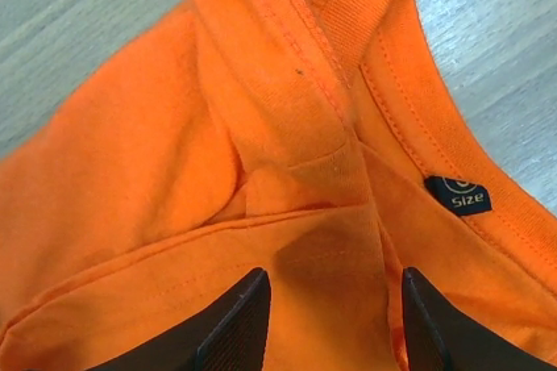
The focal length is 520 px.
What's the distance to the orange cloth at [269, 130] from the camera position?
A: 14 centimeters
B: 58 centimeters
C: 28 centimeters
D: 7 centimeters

A

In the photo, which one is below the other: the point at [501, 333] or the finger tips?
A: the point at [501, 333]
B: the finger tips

A

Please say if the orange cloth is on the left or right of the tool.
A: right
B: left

B

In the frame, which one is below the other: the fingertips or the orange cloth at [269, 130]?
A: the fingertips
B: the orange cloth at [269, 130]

A

